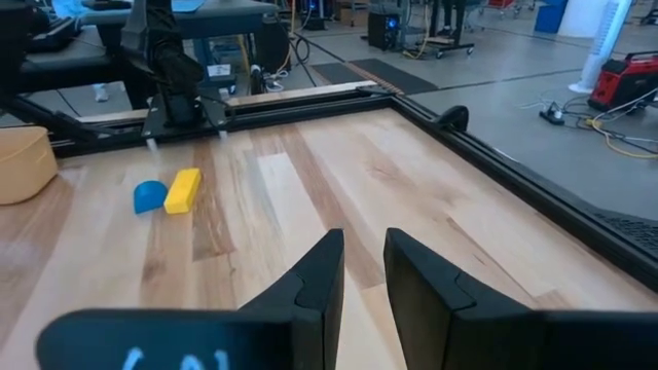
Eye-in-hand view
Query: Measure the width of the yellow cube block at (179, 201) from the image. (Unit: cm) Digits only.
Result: 3.0
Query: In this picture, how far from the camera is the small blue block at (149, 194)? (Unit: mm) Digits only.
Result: 381
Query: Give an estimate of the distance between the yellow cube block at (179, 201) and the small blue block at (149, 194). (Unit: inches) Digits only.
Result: 1.6
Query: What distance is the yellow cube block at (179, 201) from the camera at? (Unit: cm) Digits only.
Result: 37.2
